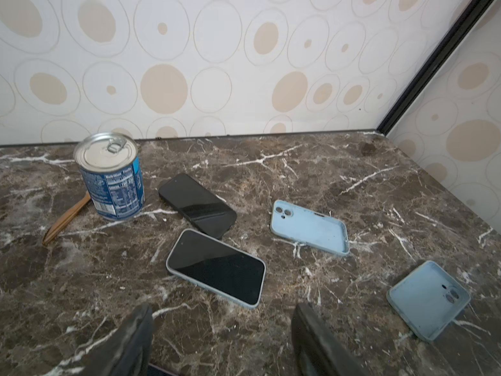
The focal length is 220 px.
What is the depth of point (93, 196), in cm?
33.6
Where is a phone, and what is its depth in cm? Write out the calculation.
Location: (208, 263)
Edge pixels: (173, 247), (262, 287)
Size in the image = sqrt((262 - 173)**2 + (287 - 247)**2) = 98 px
Actual size ~ 15.1 cm
Depth = focal length * actual size / size in the image = 220 * 15.1 / 98 = 33.9 cm
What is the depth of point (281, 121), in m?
0.652
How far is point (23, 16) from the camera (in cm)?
34.7
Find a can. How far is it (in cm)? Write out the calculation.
Location: (107, 151)
Edge pixels: (86, 186), (139, 164)
Size in the image = sqrt((139 - 86)**2 + (186 - 164)**2) = 57 px
Actual size ~ 8.1 cm
Depth = focal length * actual size / size in the image = 220 * 8.1 / 57 = 31.3 cm
